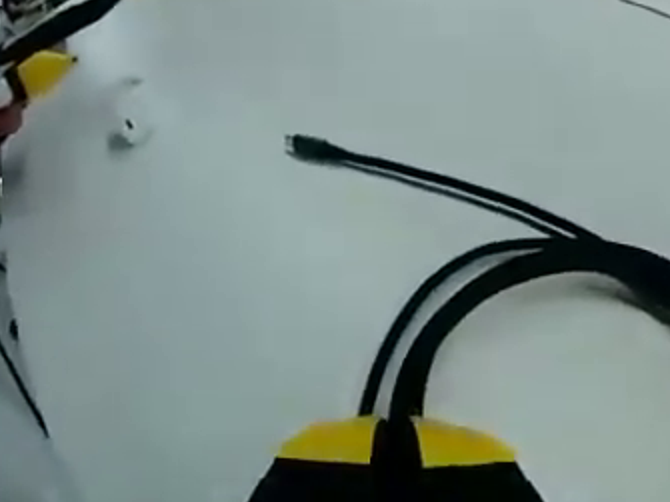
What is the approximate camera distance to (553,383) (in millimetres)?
124

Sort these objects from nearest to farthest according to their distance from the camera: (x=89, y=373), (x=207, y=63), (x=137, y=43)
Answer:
(x=89, y=373) → (x=207, y=63) → (x=137, y=43)

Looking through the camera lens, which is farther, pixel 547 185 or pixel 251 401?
pixel 547 185

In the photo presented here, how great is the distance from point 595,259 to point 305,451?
0.124 m

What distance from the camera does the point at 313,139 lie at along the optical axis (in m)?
0.229

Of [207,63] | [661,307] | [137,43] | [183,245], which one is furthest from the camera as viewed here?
[137,43]

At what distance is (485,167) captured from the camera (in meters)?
0.191

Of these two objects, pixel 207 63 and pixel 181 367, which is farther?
pixel 207 63

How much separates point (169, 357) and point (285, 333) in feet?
0.173

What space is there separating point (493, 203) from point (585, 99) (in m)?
0.112

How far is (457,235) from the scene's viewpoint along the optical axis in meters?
0.171

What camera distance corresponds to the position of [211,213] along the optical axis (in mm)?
213

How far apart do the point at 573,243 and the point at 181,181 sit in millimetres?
209

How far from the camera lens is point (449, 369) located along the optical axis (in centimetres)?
13.7

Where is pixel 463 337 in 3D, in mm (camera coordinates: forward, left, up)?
(143, -45, -31)

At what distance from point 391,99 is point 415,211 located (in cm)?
9.5

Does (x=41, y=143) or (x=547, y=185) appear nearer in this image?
(x=547, y=185)

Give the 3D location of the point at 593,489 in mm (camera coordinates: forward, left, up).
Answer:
(98, -77, -77)

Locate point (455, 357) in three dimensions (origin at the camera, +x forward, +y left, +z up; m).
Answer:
(0.139, -0.041, -0.037)

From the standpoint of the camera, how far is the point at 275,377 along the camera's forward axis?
15.0cm

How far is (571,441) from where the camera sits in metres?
0.110

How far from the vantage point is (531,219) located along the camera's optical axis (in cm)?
16.7

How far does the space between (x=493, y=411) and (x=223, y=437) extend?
95 mm
